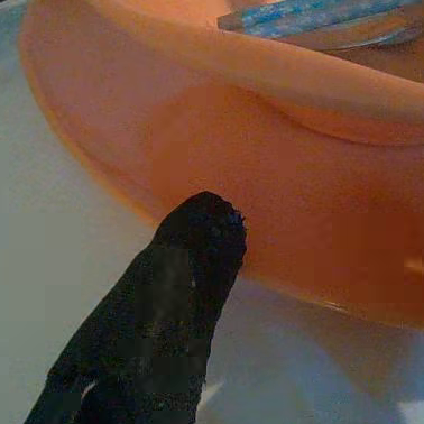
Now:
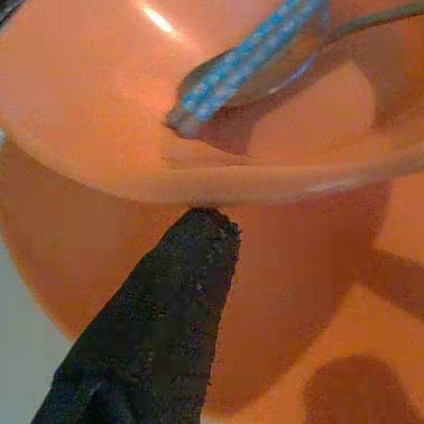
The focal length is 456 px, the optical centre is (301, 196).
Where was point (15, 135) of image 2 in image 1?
moved
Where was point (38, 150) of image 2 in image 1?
moved
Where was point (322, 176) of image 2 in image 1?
moved
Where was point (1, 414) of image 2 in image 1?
out of view
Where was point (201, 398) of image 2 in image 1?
on the gripper
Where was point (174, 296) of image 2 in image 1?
on the gripper
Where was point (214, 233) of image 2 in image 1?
on the gripper
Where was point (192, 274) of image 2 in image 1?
on the gripper
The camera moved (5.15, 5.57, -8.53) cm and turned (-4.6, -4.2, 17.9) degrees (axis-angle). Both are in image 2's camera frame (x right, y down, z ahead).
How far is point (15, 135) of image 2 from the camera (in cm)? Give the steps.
Match in image 1: it moved, so can't triangulate
Depth by eye ~ 10.7 cm
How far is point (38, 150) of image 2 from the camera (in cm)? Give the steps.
Match in image 1: it moved, so can't triangulate
Depth by eye ~ 10.4 cm
